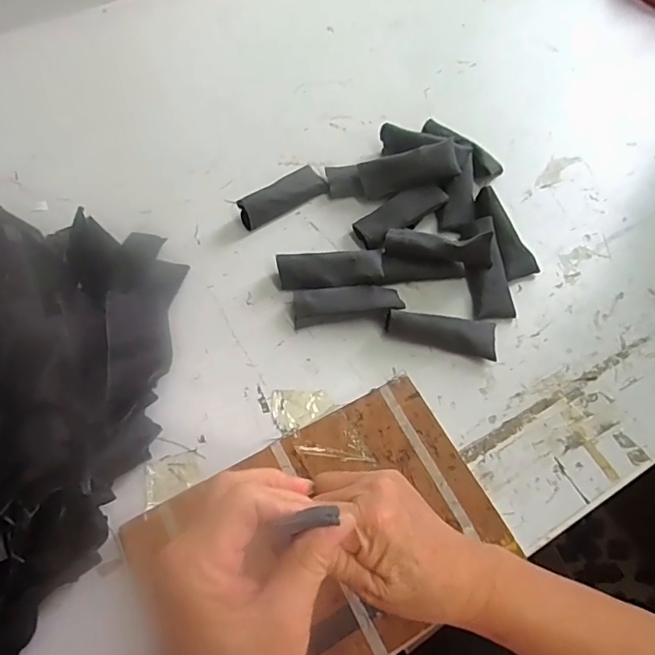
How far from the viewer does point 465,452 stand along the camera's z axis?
0.45 meters

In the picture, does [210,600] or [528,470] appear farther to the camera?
[528,470]

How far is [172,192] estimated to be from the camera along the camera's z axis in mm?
574

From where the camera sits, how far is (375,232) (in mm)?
516

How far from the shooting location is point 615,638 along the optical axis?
265 mm

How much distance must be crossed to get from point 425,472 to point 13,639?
32.7 centimetres

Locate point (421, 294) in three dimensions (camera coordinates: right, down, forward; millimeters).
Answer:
(97, -34, 519)

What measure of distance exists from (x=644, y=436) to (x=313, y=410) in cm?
30.3

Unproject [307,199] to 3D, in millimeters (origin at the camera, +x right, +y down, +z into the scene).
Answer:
(-22, -142, 560)

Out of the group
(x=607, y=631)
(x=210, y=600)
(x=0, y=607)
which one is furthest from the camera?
(x=0, y=607)

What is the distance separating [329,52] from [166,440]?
21.91 inches

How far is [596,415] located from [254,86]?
0.56 metres

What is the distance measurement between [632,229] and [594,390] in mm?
208

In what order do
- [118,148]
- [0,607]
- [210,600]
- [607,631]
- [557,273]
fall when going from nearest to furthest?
[210,600], [607,631], [0,607], [557,273], [118,148]

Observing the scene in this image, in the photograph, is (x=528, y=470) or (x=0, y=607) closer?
(x=0, y=607)

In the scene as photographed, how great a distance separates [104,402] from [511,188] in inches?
19.30

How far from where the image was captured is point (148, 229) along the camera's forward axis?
0.55m

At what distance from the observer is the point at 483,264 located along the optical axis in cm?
50.8

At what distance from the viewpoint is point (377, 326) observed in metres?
0.50

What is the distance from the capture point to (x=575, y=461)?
0.45m

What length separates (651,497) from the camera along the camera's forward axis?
0.89 metres

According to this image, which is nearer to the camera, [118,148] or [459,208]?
[459,208]

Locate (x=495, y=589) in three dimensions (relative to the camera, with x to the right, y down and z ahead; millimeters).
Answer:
(91, 142, 273)
